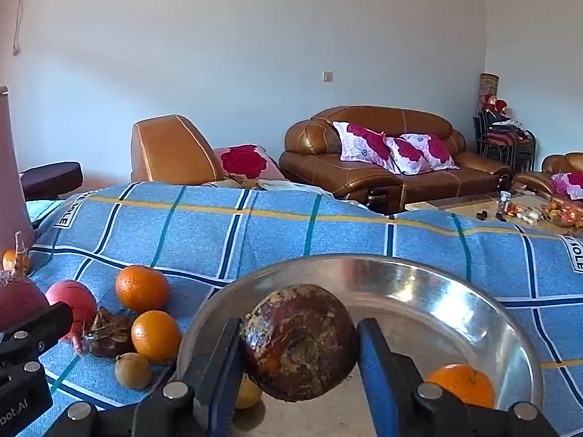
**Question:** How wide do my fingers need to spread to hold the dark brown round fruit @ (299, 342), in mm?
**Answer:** 37

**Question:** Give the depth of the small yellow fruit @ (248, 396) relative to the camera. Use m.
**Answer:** 0.180

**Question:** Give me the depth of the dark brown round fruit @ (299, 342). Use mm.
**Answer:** 100

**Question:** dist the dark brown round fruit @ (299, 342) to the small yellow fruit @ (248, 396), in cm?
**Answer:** 10.4

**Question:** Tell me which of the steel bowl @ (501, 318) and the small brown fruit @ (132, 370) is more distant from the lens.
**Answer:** steel bowl

